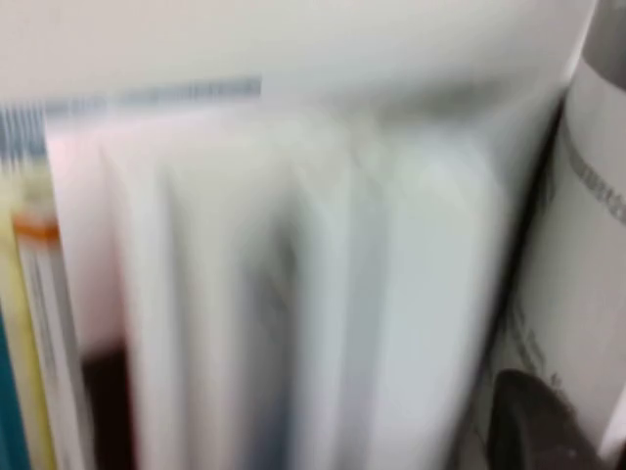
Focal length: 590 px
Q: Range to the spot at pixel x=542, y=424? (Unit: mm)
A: 89 mm
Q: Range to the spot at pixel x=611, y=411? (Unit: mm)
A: 93 mm
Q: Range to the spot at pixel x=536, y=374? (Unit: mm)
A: 107 mm
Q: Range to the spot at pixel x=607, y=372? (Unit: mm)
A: 97 mm
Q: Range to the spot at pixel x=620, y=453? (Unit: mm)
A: 90 mm
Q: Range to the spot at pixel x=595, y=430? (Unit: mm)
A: 95 mm
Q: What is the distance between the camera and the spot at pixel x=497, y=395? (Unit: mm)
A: 110 mm
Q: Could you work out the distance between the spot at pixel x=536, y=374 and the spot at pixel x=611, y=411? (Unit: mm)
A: 16 mm
